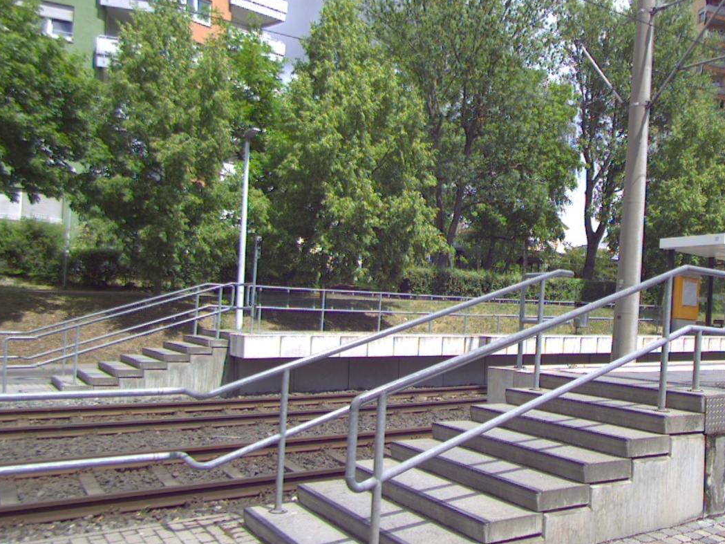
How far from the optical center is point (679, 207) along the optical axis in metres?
32.9

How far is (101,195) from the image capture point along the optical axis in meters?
20.4

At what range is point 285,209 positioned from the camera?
923 inches

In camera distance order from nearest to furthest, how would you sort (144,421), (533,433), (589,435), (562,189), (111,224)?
1. (589,435)
2. (533,433)
3. (144,421)
4. (111,224)
5. (562,189)

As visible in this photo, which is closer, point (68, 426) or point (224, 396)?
point (68, 426)

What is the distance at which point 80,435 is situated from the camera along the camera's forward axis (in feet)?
26.4

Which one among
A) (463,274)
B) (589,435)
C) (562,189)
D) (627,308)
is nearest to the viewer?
(589,435)

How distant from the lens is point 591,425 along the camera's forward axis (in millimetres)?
4551

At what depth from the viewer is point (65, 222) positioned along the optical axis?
3098 centimetres

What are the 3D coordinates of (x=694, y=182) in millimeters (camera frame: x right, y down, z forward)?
(16324, -4271, 32410)

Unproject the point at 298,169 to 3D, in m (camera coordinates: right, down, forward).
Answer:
(-1.98, -3.12, 22.33)

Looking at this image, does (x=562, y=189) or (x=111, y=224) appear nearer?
(x=111, y=224)

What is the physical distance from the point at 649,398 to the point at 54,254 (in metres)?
24.4

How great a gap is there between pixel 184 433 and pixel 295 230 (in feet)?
60.5

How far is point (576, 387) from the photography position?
17.4 feet

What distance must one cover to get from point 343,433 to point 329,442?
0.75 feet

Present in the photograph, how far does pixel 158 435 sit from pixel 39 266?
1992cm

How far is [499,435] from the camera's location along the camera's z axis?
463 cm

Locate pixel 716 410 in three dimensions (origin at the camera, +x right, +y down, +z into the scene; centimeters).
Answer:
(260, 97, 471)

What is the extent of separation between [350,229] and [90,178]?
25.0 ft

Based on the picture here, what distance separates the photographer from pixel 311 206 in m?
23.2

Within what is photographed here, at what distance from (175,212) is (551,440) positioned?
16477 mm

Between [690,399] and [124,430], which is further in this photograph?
[124,430]
